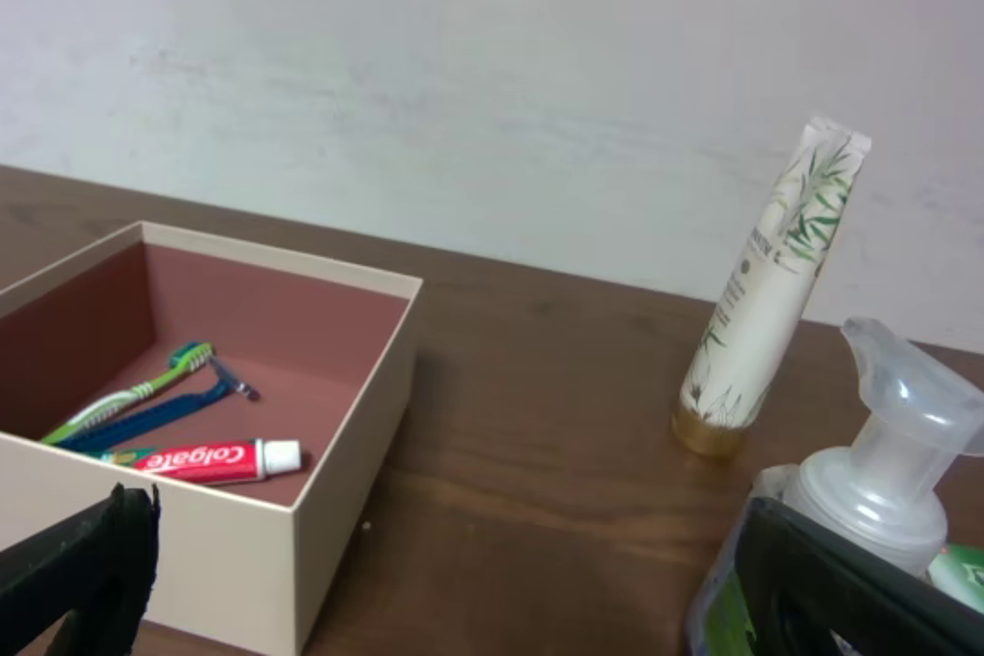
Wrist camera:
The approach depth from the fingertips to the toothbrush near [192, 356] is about 10.8 inches.
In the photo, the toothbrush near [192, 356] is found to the left of the gripper.
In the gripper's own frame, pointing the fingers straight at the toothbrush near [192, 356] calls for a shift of 6.7 inches to the left and 4.3 inches down.
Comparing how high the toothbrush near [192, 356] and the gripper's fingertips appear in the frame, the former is higher.
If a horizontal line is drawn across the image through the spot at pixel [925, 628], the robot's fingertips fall above it.
